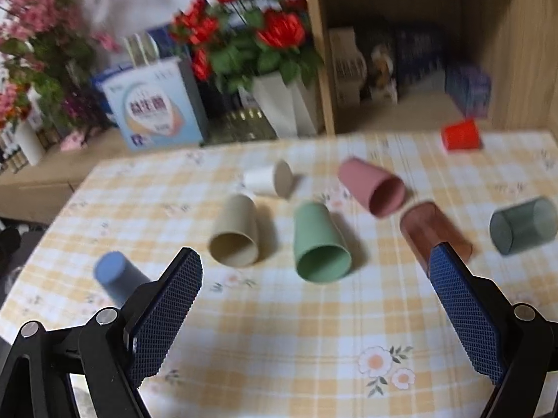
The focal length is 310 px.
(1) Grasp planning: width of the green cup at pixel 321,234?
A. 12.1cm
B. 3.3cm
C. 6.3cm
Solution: C. 6.3cm
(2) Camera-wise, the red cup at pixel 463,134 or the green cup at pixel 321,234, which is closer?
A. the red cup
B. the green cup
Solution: B. the green cup
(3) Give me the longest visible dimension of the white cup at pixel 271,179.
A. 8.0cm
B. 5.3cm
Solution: A. 8.0cm
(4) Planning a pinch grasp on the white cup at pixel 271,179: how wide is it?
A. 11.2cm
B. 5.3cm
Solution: B. 5.3cm
